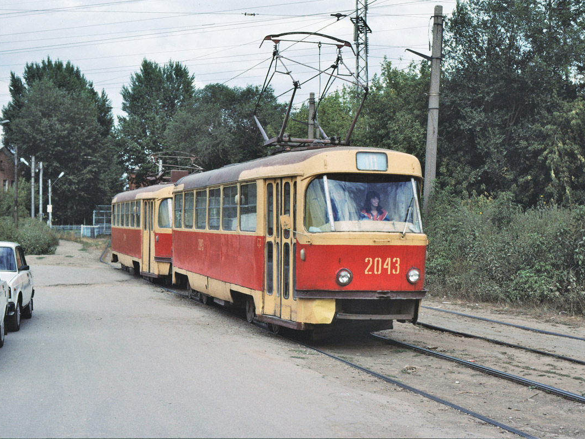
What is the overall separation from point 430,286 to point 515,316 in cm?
409

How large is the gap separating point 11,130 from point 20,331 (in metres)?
59.6

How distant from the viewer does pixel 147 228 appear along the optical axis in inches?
833

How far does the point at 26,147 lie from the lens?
6393 cm

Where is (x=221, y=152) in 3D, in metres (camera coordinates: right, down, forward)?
(-5.93, -5.55, 55.84)

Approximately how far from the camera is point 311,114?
1154 inches

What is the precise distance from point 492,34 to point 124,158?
159 feet

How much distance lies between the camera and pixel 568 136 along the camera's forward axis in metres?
28.6

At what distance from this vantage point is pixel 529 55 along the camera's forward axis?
31140 millimetres

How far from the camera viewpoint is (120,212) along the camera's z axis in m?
26.0

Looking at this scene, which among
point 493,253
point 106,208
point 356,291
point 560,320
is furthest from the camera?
point 106,208

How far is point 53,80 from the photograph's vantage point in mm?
69236

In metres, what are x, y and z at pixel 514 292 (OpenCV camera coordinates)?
(5.13, 1.68, 15.40)

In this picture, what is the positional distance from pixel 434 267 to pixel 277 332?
793 cm

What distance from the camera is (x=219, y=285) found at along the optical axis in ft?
45.0

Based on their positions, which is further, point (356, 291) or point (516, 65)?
point (516, 65)

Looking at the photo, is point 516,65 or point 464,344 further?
point 516,65

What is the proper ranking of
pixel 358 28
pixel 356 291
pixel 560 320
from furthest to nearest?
pixel 358 28
pixel 560 320
pixel 356 291

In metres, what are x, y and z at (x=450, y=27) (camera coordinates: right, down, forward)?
(7.66, -9.29, 32.36)

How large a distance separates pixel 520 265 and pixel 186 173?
38.1 feet

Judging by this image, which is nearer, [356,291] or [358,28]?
[356,291]

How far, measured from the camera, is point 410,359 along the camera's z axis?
973cm

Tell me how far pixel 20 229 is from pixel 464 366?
33.5 metres
